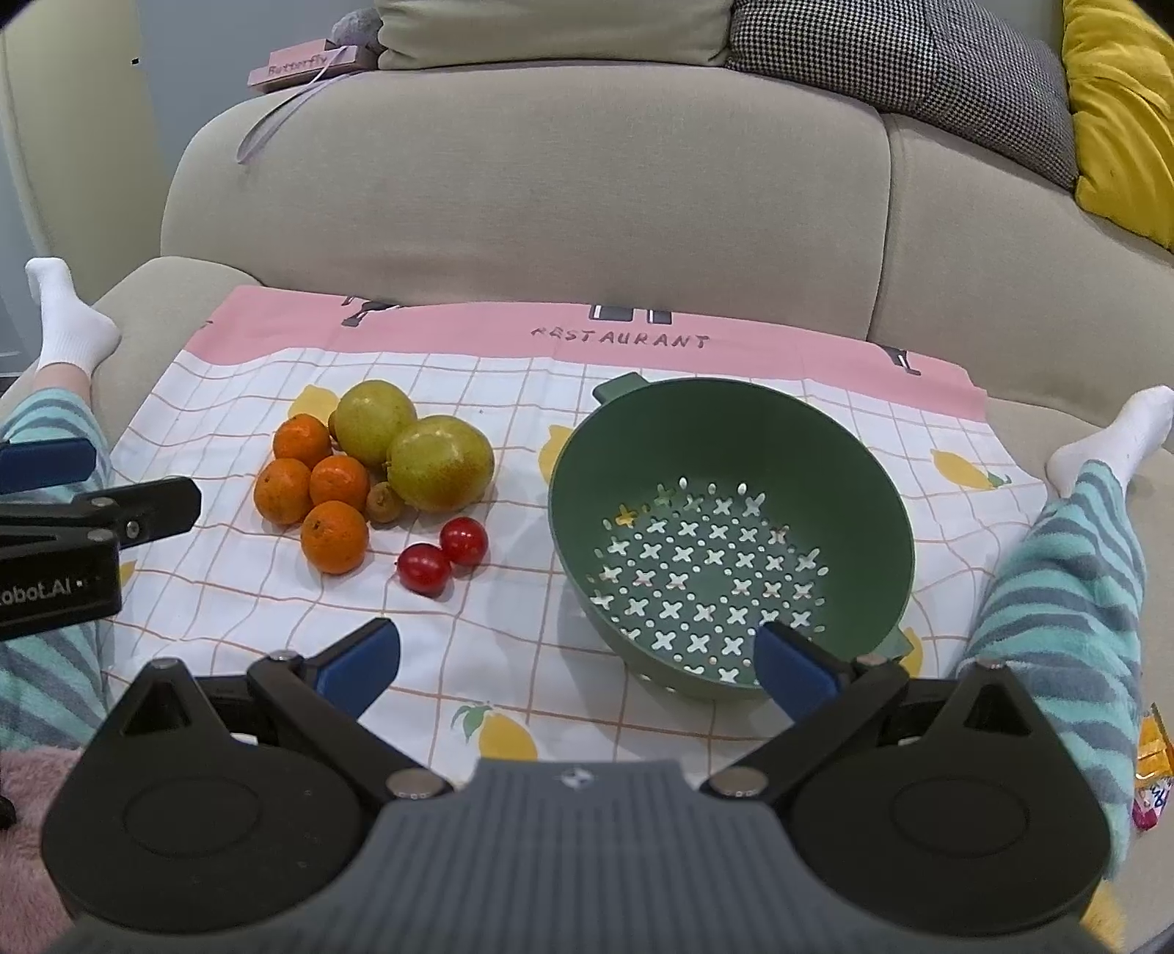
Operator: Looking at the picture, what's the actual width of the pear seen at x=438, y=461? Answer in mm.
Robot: 67
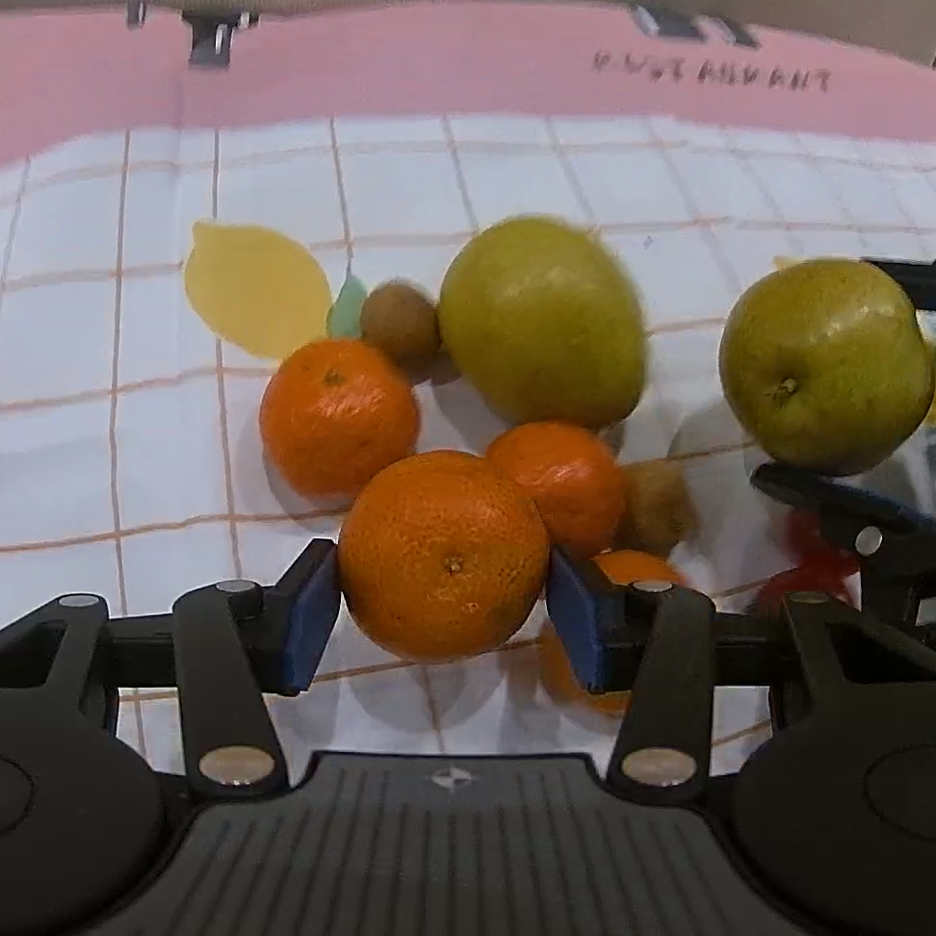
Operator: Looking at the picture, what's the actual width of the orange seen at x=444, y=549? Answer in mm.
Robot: 42
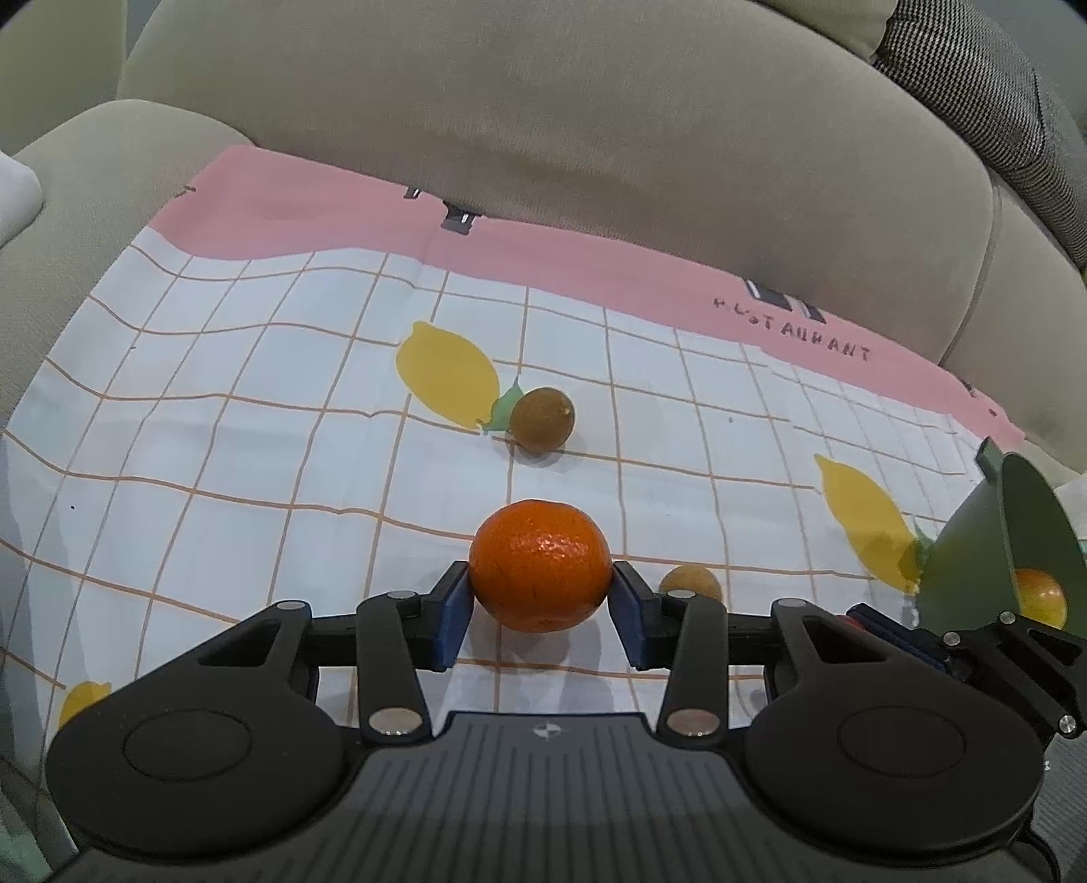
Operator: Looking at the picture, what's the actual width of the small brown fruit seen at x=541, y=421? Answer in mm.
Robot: 26
